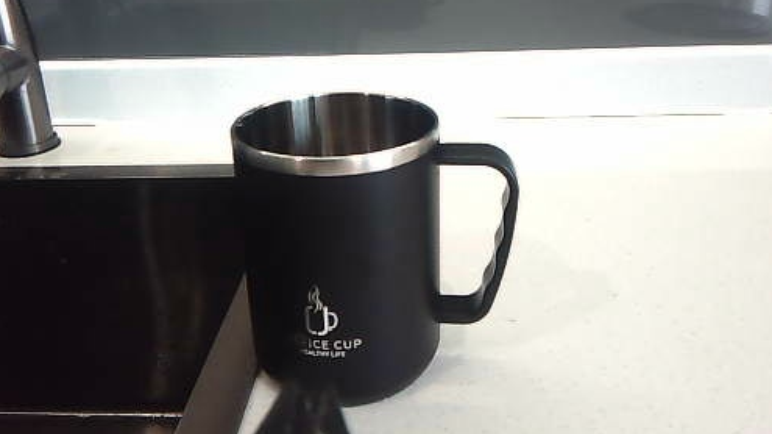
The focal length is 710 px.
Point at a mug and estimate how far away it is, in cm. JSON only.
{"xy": [336, 170], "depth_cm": 25.2}
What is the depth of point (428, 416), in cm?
28.1
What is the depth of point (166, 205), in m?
0.50
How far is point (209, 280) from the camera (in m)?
0.52
